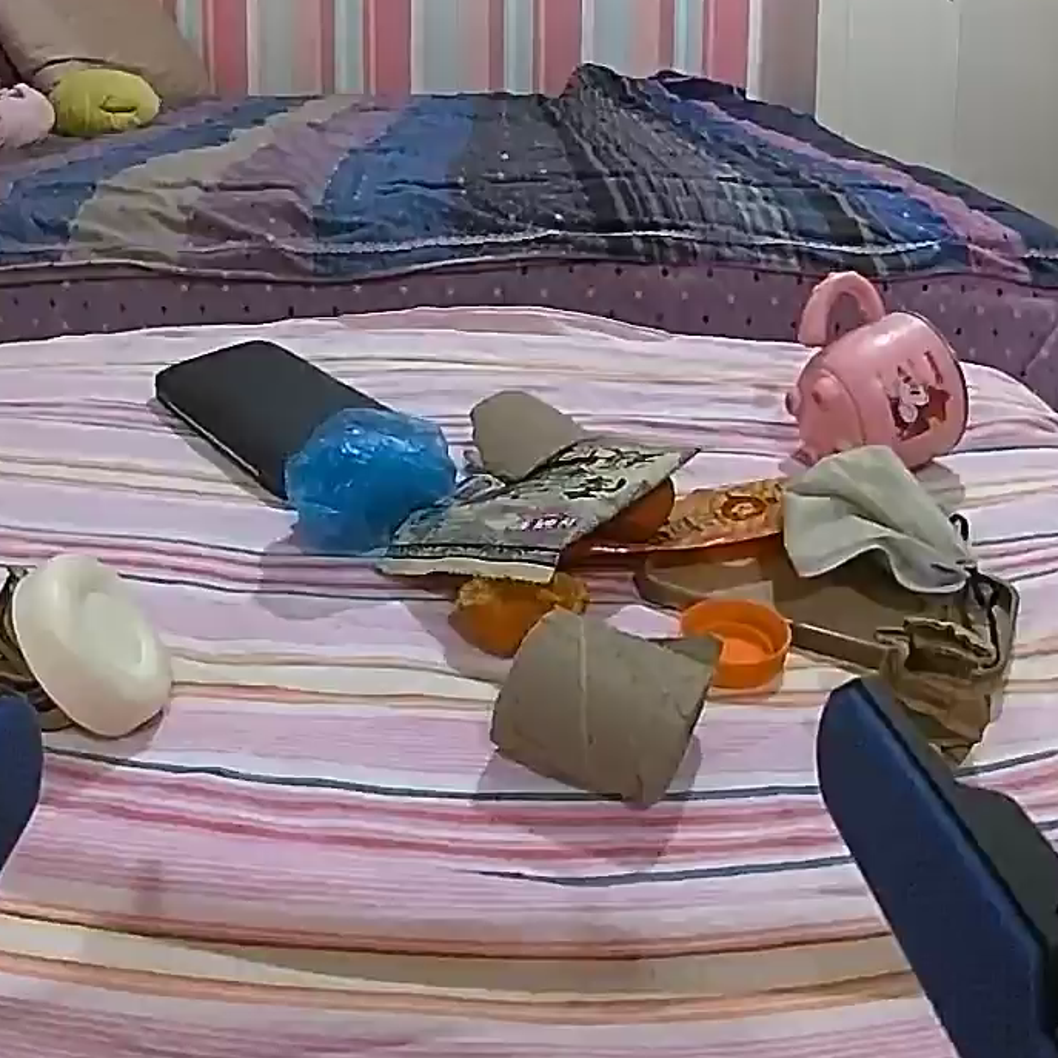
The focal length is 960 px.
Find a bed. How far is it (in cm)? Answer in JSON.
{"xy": [364, 204], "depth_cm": 107.3}
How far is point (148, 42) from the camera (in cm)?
259.8
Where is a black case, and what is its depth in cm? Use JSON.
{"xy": [256, 404], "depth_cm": 48.4}
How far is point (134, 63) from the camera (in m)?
2.474
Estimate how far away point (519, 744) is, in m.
0.263
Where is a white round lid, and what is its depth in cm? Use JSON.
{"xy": [94, 646], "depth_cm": 27.4}
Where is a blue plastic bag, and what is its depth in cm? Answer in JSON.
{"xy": [367, 476], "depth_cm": 36.8}
